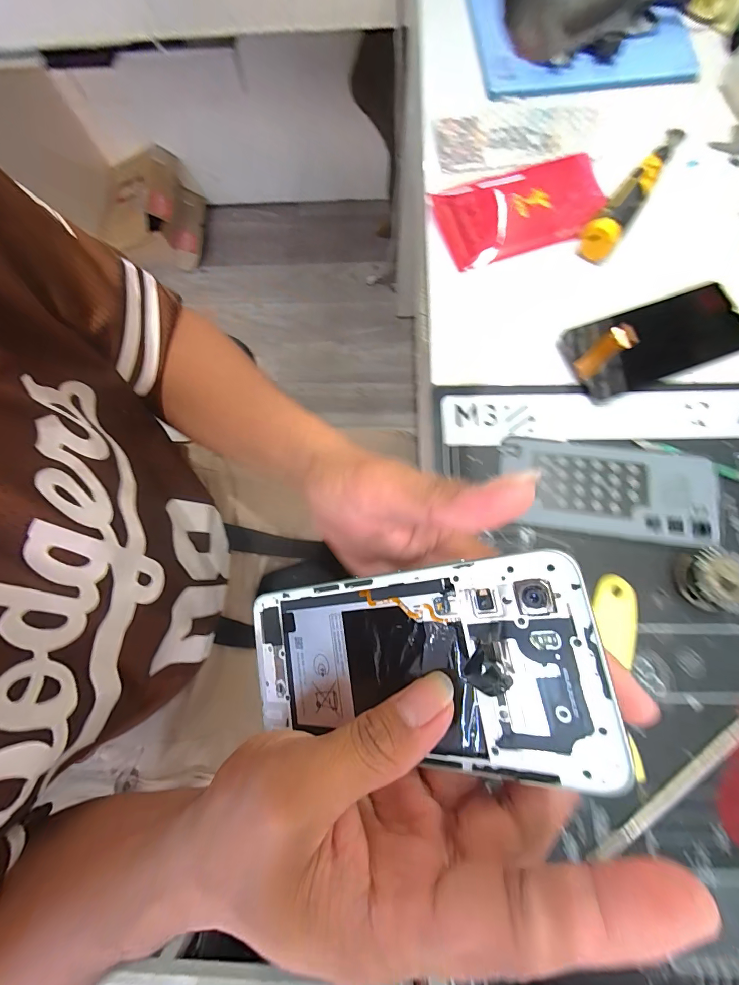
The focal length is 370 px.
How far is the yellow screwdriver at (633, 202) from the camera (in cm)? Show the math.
Edges: (676, 129), (583, 260)
Real size across the line of sight: about 14.6 cm
Size in the image = sqrt((676 - 583)^2 + (260 - 129)^2) = 161 px
Depth = focal length * real size / size in the image = 370 * 14.6 / 161 = 33.6 cm
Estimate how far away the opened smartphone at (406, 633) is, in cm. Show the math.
Edges: (259, 681), (612, 681)
Real size across the line of sight: about 15.2 cm
Size in the image = 612 - 259 = 353 px
Depth = focal length * real size / size in the image = 370 * 15.2 / 353 = 15.9 cm
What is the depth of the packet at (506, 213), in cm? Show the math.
Edges: (440, 236), (601, 190)
Real size across the line of sight: about 16.0 cm
Size in the image = sqrt((601 - 440)^2 + (236 - 190)^2) = 167 px
Depth = focal length * real size / size in the image = 370 * 16.0 / 167 = 35.4 cm
